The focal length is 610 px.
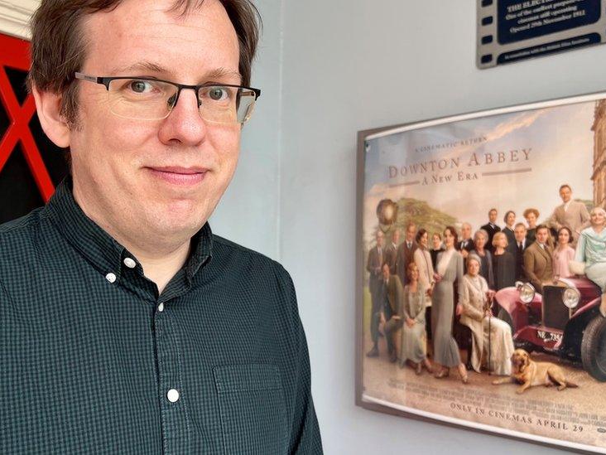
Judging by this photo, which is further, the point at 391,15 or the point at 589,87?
the point at 391,15

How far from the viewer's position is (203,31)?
770 millimetres

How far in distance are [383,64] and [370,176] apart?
313 millimetres

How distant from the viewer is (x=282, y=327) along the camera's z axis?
3.32ft

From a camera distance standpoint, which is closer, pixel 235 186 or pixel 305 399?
pixel 305 399

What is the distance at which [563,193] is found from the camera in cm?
125

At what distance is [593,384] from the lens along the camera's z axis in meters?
1.19

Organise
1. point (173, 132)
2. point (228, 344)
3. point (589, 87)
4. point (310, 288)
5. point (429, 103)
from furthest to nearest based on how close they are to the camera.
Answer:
point (310, 288), point (429, 103), point (589, 87), point (228, 344), point (173, 132)

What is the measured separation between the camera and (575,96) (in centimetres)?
122

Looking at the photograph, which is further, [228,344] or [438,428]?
[438,428]

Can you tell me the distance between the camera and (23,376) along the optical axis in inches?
28.4

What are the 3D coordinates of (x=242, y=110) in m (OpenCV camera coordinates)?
(-0.09, -0.16, 0.87)

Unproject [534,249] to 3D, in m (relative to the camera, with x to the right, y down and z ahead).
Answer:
(0.48, 0.05, 1.28)

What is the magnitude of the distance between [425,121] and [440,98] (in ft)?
0.32

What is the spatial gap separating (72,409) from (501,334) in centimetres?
92

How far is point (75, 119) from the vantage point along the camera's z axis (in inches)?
31.0

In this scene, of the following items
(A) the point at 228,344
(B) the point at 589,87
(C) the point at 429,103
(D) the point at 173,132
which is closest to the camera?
(D) the point at 173,132

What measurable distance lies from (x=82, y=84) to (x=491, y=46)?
3.29 feet

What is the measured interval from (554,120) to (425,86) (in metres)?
0.39

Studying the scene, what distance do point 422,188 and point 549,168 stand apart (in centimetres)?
31

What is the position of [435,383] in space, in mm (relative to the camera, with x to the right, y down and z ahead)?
(308, 361, 1426)

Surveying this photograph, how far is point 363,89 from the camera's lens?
1711mm

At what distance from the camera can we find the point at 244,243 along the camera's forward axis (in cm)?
190
